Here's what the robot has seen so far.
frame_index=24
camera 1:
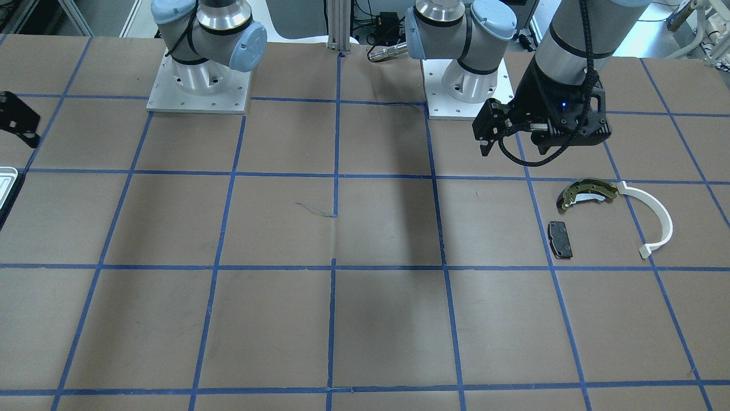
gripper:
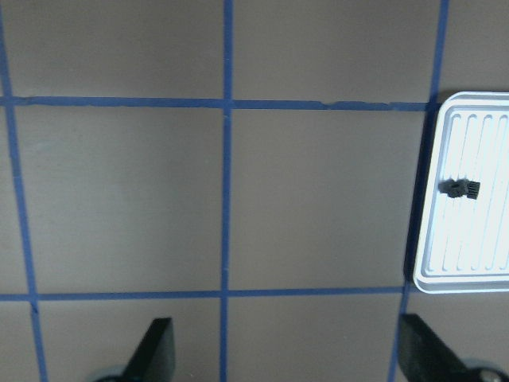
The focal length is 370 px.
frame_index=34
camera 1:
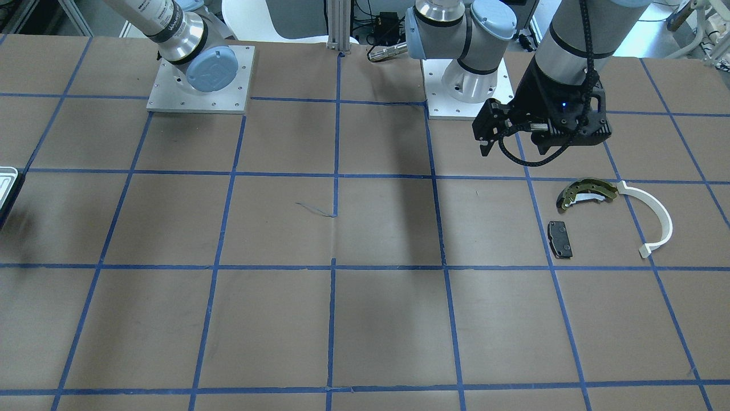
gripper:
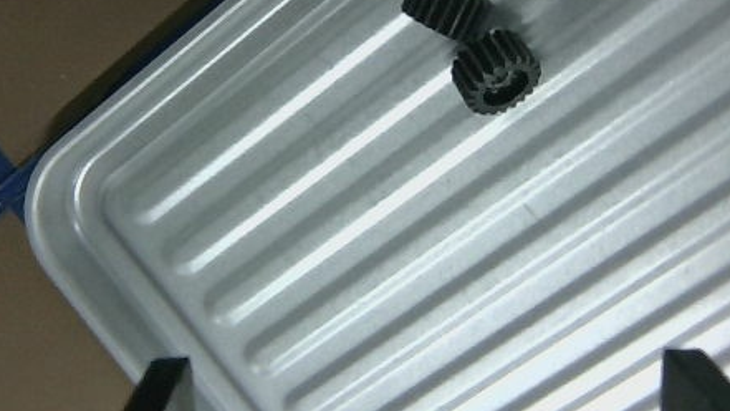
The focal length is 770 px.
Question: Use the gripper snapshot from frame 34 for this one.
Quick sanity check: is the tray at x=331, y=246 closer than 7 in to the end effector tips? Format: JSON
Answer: {"answer": true}

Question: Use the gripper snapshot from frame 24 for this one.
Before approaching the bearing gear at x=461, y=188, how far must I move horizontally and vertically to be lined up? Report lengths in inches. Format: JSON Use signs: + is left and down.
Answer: {"left_in": -9.3, "down_in": -1.1}

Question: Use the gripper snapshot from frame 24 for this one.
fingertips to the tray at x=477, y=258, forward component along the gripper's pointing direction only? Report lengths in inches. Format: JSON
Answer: {"answer_in": 12.8}

